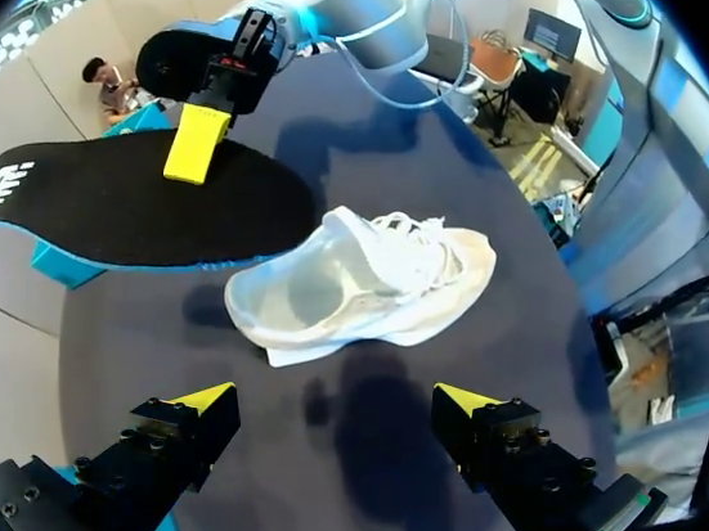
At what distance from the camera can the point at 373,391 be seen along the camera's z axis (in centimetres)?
27.1

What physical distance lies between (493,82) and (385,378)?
1.761 meters

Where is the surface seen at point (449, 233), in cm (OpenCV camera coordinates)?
(9.8, -3.4, 26.6)

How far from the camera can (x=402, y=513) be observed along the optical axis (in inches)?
7.88

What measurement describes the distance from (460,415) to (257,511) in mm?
298

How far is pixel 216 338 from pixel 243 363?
0.052 meters

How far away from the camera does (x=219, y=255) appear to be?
102mm

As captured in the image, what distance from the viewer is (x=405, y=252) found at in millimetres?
210

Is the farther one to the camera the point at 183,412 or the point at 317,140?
the point at 317,140

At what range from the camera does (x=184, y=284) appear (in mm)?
348

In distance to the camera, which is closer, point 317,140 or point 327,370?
point 327,370

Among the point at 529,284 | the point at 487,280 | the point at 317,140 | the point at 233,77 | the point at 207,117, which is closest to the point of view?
the point at 207,117

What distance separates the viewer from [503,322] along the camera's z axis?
295 millimetres

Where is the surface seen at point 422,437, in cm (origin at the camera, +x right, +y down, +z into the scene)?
(7.7, 18.2, 24.3)

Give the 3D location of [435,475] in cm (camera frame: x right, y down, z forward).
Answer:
(9.3, 22.4, 22.1)

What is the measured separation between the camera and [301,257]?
0.257 m

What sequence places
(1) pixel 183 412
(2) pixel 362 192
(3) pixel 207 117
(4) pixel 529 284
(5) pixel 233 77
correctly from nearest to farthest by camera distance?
(1) pixel 183 412 → (3) pixel 207 117 → (5) pixel 233 77 → (4) pixel 529 284 → (2) pixel 362 192

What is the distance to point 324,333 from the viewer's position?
0.222 meters

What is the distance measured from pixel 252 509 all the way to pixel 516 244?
0.490 metres

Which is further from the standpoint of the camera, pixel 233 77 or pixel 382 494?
pixel 382 494

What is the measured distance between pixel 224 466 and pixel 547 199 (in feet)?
4.216

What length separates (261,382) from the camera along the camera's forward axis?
0.921ft

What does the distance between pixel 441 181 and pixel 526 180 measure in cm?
146.2
